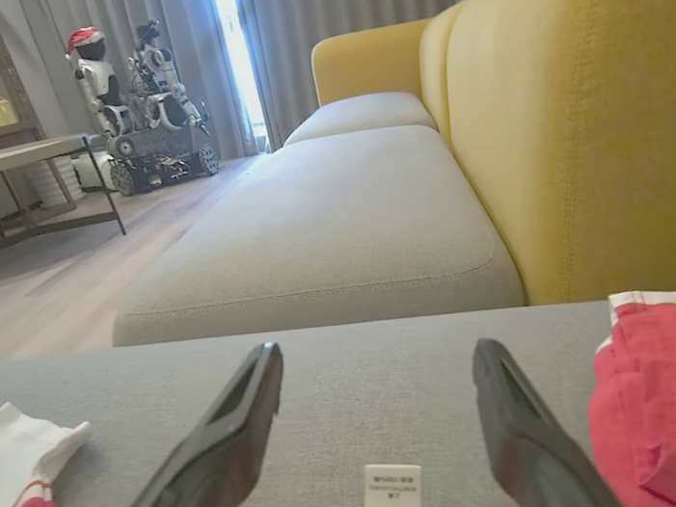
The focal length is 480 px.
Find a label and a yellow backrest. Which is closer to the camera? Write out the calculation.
Label: pixel (391, 498), depth ≈ 23.0 cm
Yellow backrest: pixel (669, 116), depth ≈ 42.8 cm
Depths: 23.0 < 42.8
Answer: label
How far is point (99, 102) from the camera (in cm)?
320.4
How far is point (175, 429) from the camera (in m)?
0.32
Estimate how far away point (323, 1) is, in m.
3.19
